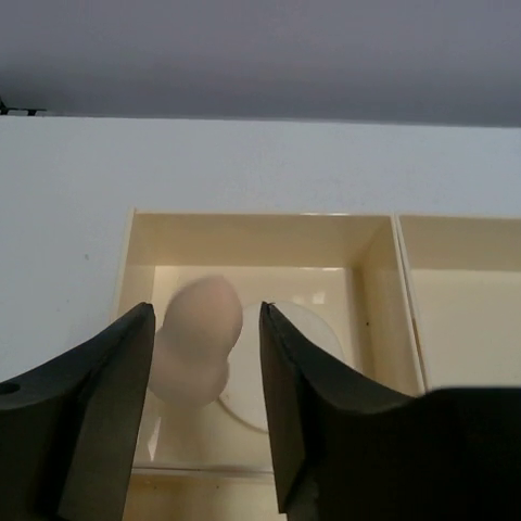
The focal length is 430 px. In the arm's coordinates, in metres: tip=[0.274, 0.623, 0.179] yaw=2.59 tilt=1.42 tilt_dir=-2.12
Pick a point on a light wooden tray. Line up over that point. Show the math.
Light wooden tray: at (256, 220)
Spot straight below the gripper: (215, 407)
Error right in the picture ≈ 0.026 m
Error up in the picture ≈ 0.102 m
Picture right, in the arm's axes = (cos(yaw), sin(yaw)) = (cos(2.59), sin(2.59)) = (-0.852, 0.524)
Picture up, in the arm's axes = (-sin(yaw), cos(yaw)) = (-0.524, -0.852)
Move = error right * picture right + error up * picture up = 0.026 * (-0.852, 0.524) + 0.102 * (-0.524, -0.852) = (-0.076, -0.073) m
New position = tip + move = (0.274, 0.623) + (-0.076, -0.073) = (0.198, 0.550) m
Distance to move = sqrt((-0.076)^2 + (-0.073)^2) = 0.105 m
Already lined up (within 0.02 m)? 0.105 >= 0.02, so no
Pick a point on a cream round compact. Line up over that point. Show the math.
Cream round compact: at (248, 371)
Spot straight below the gripper: (215, 407)
Error right in the picture ≈ 0.021 m
Error up in the picture ≈ 0.020 m
Picture right, in the arm's axes = (cos(yaw), sin(yaw)) = (cos(2.59), sin(2.59)) = (-0.852, 0.524)
Picture up, in the arm's axes = (-sin(yaw), cos(yaw)) = (-0.524, -0.852)
Move = error right * picture right + error up * picture up = 0.021 * (-0.852, 0.524) + 0.020 * (-0.524, -0.852) = (-0.028, -0.006) m
New position = tip + move = (0.274, 0.623) + (-0.028, -0.006) = (0.246, 0.617) m
Distance to move = sqrt((-0.028)^2 + (-0.006)^2) = 0.029 m
Already lined up (within 0.02 m)? 0.029 >= 0.02, so no
